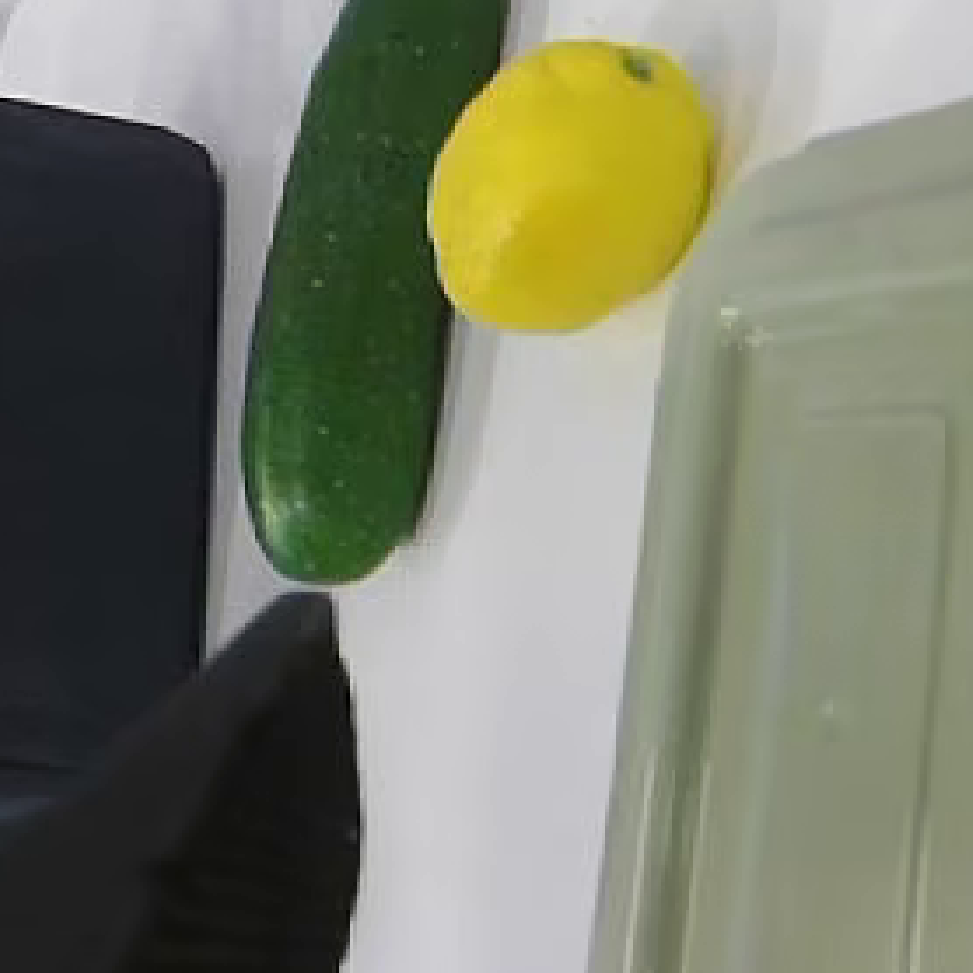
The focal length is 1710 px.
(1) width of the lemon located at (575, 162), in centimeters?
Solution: 5.3
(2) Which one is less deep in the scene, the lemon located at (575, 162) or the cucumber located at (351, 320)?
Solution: lemon
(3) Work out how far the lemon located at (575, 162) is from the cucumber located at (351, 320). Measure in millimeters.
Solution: 107
